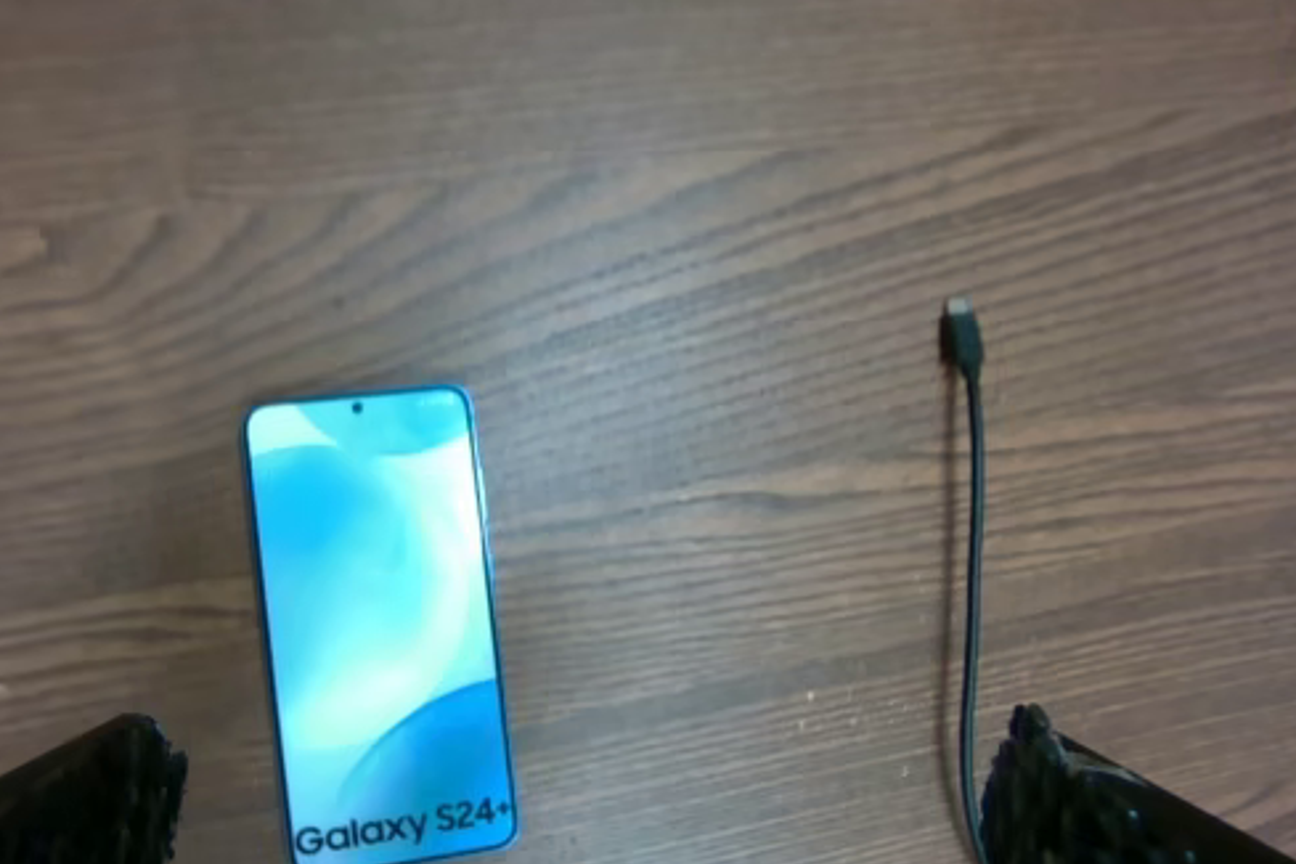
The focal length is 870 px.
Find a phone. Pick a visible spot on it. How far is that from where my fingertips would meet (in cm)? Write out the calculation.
Where the fingertips would meet: pixel (584, 764), depth ≈ 9.5 cm
Phone: pixel (364, 459), depth ≈ 28.5 cm
Forward = object depth - fingertip depth = 28.5 - 9.5 = 19.0 cm
Right of the fingertips ≈ -7.5 cm
Down from the fingertips ≈ -3.4 cm
Distance = √(forward² + right² + down²) = √(19.0² + (-7.5)² + (-3.4)²) = 20.7 cm
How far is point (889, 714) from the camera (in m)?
0.324
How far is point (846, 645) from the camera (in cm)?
32.2
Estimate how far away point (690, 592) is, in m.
0.313
